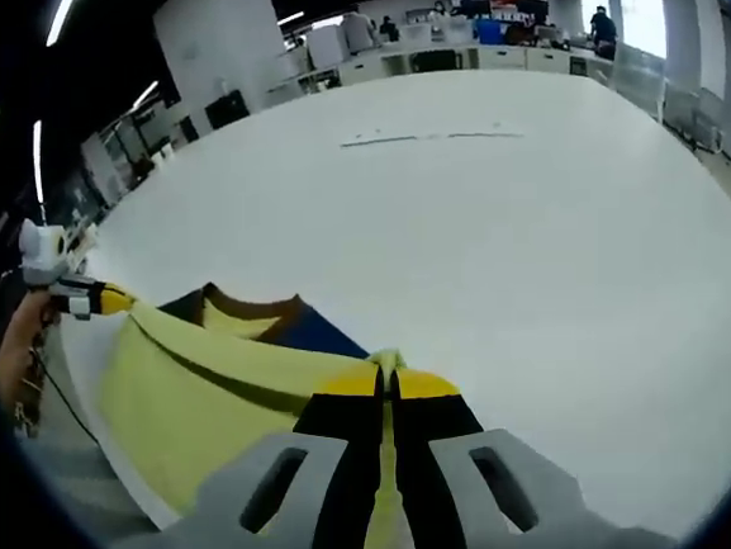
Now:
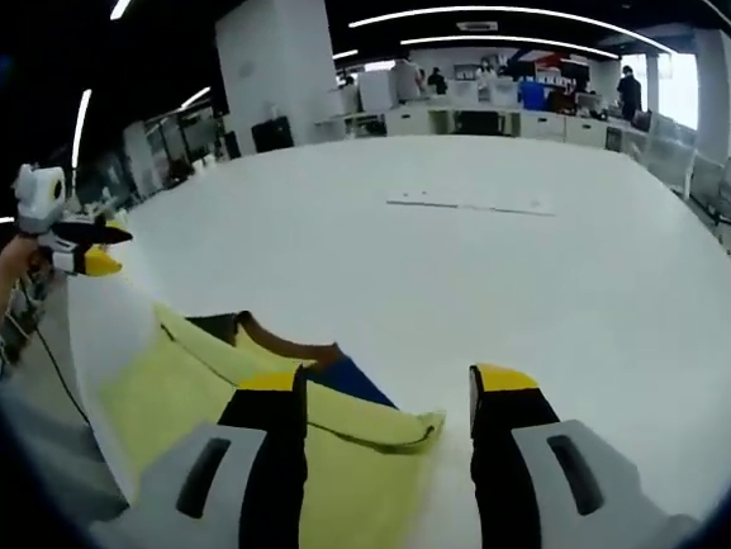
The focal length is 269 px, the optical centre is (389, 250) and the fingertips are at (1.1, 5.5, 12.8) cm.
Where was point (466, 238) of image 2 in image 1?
[427, 167]
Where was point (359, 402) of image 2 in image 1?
[315, 356]
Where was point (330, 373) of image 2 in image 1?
[291, 328]
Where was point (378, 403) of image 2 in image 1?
[336, 354]
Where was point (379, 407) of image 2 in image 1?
[337, 358]
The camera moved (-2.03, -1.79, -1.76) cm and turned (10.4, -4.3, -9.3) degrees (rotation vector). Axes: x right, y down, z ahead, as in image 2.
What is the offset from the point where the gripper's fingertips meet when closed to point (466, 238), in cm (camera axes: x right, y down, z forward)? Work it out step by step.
In image 1: (427, 167)
Lens distortion: too large to triangulate
Estimated depth ≈ 34.2 cm
Right of the camera ≈ 10.1 cm
Down from the camera ≈ -1.5 cm
Offset = (right, down, depth) − fingertips = (10.1, -1.5, 34.2) − (1.1, 5.5, 12.8) = (9.0, -7.0, 21.4) cm
Would the fingertips close on that exact spot? no
